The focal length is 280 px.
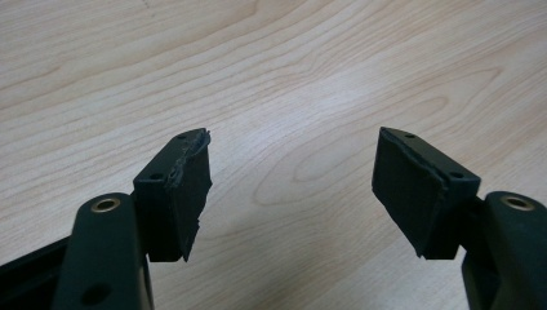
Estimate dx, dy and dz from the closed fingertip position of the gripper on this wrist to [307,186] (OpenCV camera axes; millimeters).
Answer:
(6, 8, 18)

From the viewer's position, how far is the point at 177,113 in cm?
14.8

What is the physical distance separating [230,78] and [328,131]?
6.4 centimetres

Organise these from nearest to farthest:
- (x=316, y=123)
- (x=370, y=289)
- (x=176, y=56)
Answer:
(x=370, y=289) < (x=316, y=123) < (x=176, y=56)

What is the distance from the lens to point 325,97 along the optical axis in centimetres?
15.6

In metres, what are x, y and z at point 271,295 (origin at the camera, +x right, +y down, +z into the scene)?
(0.000, 0.054, 0.107)

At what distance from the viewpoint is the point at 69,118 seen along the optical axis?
0.472 ft

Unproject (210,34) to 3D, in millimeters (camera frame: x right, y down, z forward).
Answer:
(-39, -77, 179)

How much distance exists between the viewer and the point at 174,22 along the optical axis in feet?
0.60

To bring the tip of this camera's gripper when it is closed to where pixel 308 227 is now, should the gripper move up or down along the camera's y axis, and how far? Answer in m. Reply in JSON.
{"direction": "down", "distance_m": 0.025}

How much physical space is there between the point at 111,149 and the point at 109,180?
0.02 m

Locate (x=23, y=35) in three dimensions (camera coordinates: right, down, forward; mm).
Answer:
(-154, -74, 172)

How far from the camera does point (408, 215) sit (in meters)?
0.09

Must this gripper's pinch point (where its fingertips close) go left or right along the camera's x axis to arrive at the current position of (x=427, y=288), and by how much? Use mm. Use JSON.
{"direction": "right", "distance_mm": 51}

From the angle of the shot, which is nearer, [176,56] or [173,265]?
[173,265]

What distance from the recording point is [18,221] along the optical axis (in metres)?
0.12

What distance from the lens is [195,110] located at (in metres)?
0.15

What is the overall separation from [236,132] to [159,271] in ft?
0.23

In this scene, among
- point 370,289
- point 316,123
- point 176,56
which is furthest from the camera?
point 176,56

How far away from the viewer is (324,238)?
0.390 ft

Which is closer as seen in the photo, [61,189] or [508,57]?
[61,189]

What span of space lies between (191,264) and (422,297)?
92 millimetres

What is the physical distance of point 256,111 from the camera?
150 mm

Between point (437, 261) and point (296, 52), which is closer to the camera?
point (437, 261)

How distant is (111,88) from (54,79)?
34mm

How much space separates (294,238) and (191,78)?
10.6cm

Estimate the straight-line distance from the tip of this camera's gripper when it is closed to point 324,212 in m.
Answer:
0.03
